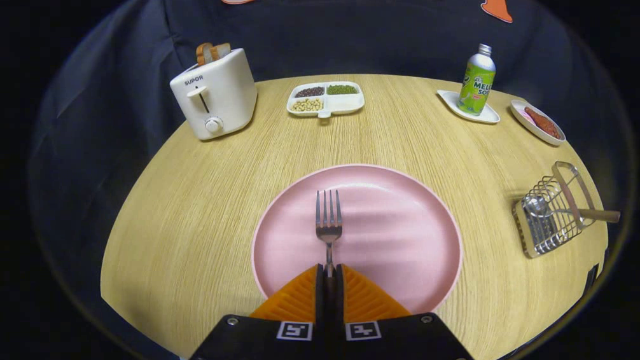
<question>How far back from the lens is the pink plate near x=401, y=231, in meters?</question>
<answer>0.201</answer>
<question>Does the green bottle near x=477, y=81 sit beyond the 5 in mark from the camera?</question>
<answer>yes</answer>
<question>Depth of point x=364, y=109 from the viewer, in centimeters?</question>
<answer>39.1</answer>
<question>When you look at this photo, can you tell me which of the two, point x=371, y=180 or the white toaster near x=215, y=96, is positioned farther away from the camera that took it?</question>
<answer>white toaster near x=215, y=96</answer>
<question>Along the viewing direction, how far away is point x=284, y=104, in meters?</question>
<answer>0.439</answer>
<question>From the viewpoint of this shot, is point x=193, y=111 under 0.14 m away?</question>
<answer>no</answer>
